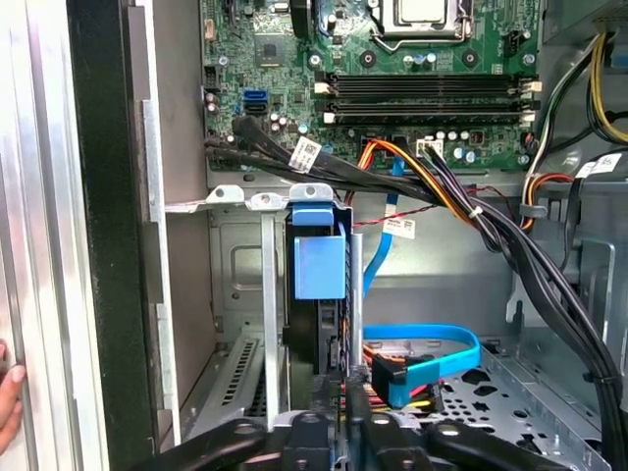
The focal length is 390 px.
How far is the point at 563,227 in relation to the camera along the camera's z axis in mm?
244

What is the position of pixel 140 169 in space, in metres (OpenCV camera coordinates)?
(-0.063, -0.026, 0.142)

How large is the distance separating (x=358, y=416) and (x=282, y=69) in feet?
0.803

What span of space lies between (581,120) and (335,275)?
0.263m

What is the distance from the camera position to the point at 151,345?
15.0cm

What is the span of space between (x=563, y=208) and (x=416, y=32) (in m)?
0.157

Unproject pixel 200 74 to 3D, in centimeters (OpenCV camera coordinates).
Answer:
(-8.1, -12.1, 28.1)

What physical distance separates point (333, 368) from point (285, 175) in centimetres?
12.0

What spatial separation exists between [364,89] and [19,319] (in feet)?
1.117

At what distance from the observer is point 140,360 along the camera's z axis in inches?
5.79

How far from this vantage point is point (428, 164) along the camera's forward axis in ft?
0.857

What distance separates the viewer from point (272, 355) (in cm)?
16.8

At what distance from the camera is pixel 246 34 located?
27.9 centimetres

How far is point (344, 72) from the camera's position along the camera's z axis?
282 mm

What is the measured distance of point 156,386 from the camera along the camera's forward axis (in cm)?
15.3

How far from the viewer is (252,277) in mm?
318

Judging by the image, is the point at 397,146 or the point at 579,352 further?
the point at 397,146

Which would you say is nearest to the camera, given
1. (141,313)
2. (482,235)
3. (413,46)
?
(141,313)

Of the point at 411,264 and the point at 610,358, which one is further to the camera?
the point at 411,264

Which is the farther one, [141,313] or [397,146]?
[397,146]

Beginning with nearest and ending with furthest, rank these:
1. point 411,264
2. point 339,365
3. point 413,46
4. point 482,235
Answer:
point 339,365 < point 482,235 < point 413,46 < point 411,264

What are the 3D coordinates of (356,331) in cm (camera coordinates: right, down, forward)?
(2.0, 4.0, 17.4)

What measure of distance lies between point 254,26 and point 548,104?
22.7cm
